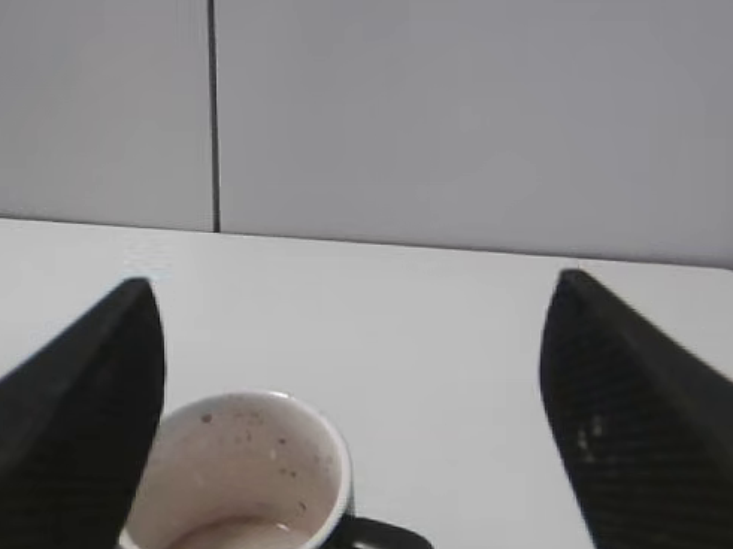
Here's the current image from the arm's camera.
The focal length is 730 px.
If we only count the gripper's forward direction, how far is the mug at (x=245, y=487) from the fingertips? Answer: ~5 inches
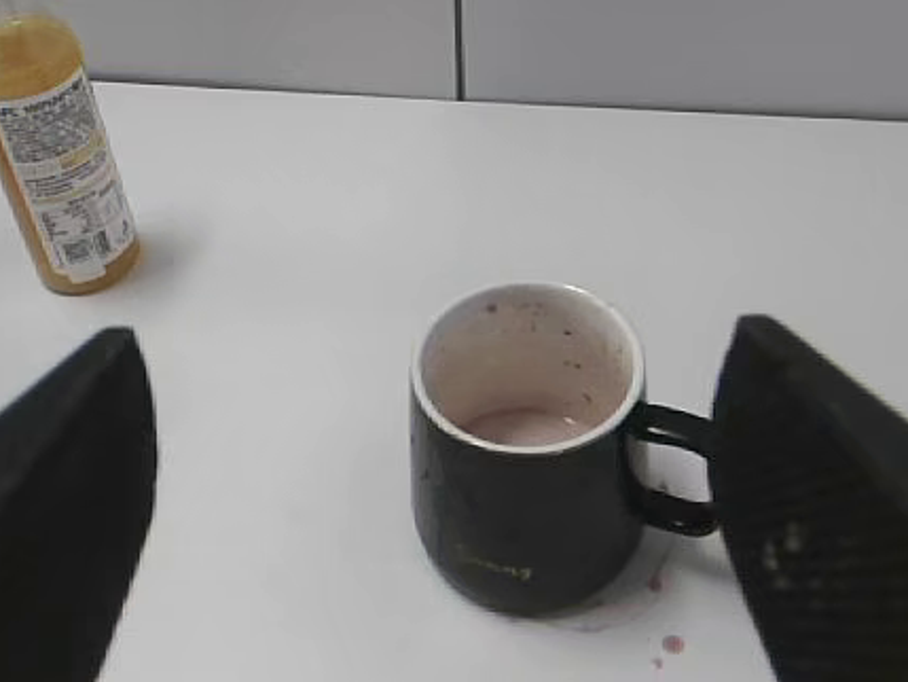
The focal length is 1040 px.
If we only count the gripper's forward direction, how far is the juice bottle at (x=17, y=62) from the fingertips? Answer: ~13 inches
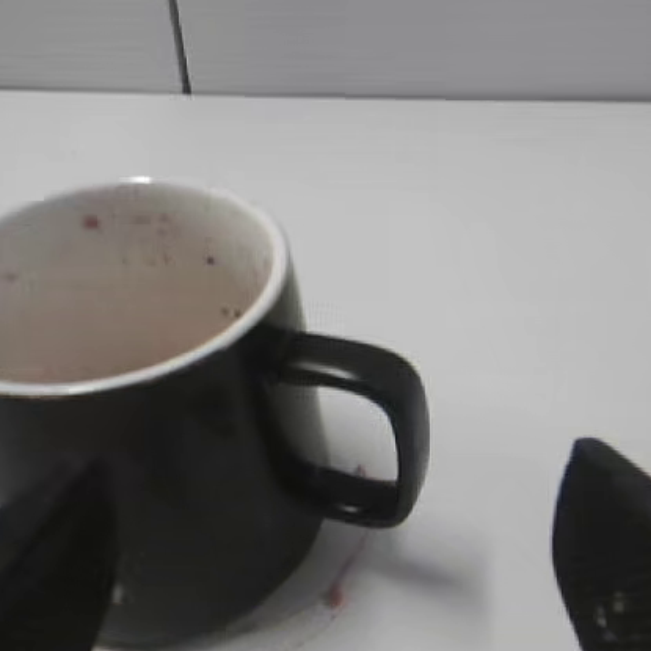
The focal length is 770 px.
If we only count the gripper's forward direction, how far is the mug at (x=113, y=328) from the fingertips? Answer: ~4 inches
